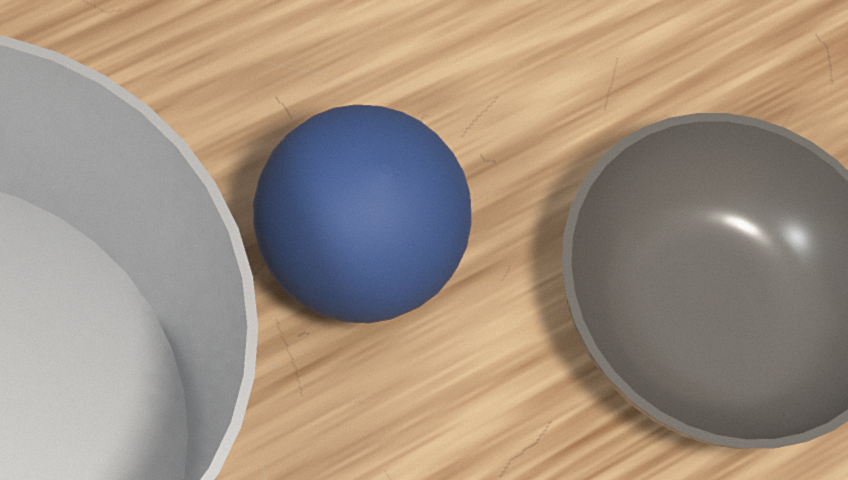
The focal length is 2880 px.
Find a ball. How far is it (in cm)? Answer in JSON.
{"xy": [362, 213], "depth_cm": 84.6}
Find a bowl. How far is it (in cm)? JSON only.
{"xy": [716, 279], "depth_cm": 93.2}
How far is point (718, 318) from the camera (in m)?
0.926
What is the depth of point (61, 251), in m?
0.884
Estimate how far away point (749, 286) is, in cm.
93.3
